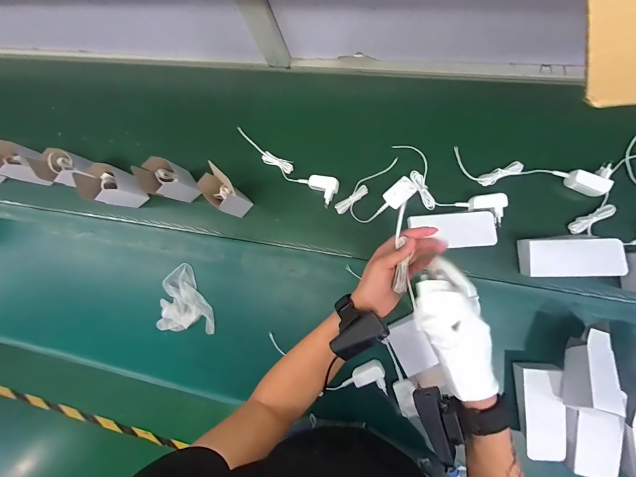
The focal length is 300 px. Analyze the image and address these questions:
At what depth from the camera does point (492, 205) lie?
55.3cm

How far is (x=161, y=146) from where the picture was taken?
92.2cm

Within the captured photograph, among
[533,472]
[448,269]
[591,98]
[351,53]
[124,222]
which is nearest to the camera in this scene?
[591,98]

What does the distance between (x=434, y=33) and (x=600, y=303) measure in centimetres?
56.5

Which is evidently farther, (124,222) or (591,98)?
(124,222)

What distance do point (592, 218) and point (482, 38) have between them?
14.61 inches

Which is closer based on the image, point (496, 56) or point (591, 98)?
point (591, 98)

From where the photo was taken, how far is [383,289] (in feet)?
1.268

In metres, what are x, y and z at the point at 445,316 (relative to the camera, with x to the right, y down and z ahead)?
(0.139, 0.085, 0.326)

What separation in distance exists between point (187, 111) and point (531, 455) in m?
1.148

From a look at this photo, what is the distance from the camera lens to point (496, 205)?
1.811 feet

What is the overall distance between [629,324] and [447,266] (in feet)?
1.572

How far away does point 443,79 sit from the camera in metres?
0.581

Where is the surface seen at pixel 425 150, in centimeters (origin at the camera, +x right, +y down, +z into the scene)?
(22.8, -18.8, 63.7)

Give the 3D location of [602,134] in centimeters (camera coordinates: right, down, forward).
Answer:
(49.9, -18.2, 52.5)

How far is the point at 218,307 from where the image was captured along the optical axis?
739 millimetres

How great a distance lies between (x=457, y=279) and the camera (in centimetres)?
35.4

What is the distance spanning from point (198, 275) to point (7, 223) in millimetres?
650

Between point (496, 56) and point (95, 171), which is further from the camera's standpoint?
point (95, 171)

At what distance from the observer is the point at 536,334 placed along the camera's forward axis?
1.796ft

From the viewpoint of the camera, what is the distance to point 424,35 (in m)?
0.544

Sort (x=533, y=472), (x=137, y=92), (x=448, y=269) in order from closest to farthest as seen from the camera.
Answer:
1. (x=448, y=269)
2. (x=533, y=472)
3. (x=137, y=92)

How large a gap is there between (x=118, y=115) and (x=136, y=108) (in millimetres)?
50
